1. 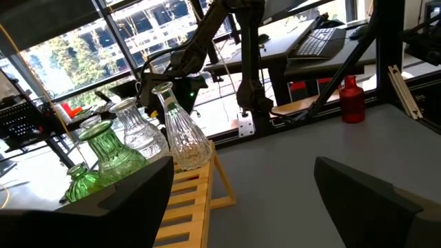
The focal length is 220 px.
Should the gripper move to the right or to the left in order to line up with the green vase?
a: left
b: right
a
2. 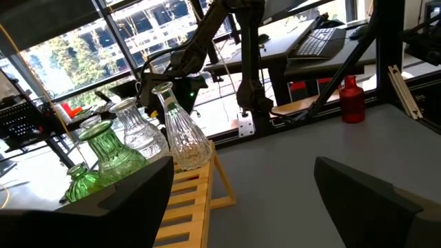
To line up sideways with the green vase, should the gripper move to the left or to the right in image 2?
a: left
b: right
a
